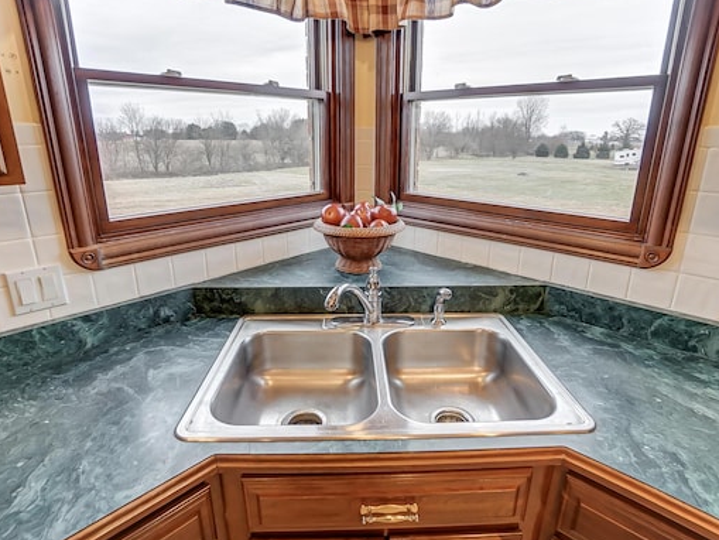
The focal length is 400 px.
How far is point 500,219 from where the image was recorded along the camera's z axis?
1.38 metres

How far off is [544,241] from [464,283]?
0.93 feet

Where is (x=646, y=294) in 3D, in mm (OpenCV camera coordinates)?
(793, 67, 1089)

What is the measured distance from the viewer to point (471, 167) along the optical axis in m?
1.47

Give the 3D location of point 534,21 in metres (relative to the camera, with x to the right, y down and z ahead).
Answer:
(0.55, -0.77, 1.21)

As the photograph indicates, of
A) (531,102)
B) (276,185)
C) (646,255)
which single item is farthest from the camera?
(276,185)

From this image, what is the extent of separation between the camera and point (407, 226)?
1.61 metres

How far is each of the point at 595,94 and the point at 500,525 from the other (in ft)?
3.81

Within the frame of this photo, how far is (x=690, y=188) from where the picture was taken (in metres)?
0.97

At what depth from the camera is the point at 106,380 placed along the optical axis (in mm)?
951

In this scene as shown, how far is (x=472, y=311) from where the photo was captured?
4.24ft

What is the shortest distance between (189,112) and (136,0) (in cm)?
30

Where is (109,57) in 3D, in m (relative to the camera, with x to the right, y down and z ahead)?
(-0.66, -0.56, 1.05)

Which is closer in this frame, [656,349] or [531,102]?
[656,349]

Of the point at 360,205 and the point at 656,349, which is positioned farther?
the point at 360,205

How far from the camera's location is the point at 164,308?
1200mm

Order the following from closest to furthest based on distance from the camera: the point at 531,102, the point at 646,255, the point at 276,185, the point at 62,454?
the point at 62,454, the point at 646,255, the point at 531,102, the point at 276,185

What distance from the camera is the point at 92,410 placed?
33.5 inches

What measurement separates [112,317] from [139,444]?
18.9 inches

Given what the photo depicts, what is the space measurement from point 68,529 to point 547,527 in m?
0.84

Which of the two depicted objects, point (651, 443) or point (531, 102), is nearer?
point (651, 443)

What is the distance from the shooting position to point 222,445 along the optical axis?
75cm

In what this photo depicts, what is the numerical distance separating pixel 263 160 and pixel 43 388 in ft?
3.02
